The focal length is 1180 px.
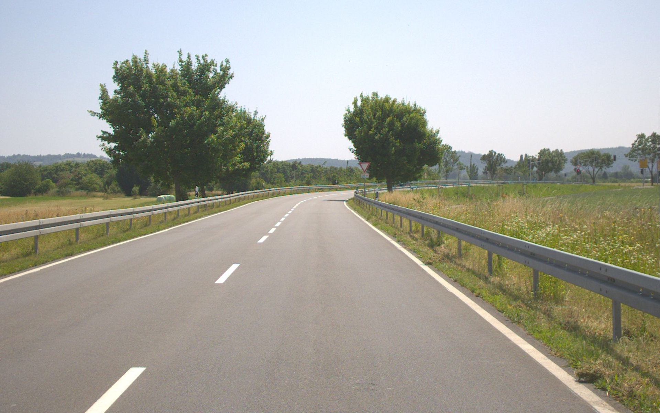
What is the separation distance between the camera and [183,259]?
22.3 m

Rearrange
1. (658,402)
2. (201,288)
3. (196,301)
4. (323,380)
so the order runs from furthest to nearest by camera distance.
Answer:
(201,288), (196,301), (323,380), (658,402)

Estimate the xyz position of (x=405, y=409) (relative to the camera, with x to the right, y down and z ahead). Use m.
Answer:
(0.53, 1.39, 7.99)

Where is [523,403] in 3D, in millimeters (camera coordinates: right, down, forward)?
(1355, 1382, 8143)

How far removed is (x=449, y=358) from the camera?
33.4 feet

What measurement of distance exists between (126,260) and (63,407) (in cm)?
1436

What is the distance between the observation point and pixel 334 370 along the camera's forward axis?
9.61 metres

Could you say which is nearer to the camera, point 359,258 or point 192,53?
point 359,258

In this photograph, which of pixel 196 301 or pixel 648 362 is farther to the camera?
pixel 196 301

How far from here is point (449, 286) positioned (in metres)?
17.1

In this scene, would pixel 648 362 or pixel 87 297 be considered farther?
pixel 87 297

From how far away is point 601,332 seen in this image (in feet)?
36.9

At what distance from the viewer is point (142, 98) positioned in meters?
72.9

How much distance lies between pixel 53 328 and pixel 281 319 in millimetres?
2497

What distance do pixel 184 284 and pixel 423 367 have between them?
7972mm

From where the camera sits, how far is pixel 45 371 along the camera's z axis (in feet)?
31.5

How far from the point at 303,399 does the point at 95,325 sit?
4830 mm

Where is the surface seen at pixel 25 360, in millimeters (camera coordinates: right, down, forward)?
(-2567, 1333, 10009)

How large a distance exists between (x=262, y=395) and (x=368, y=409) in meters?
0.89

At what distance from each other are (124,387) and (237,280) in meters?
9.14

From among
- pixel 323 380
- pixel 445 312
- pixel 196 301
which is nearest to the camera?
pixel 323 380

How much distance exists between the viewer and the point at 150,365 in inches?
388

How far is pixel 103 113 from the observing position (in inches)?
2894
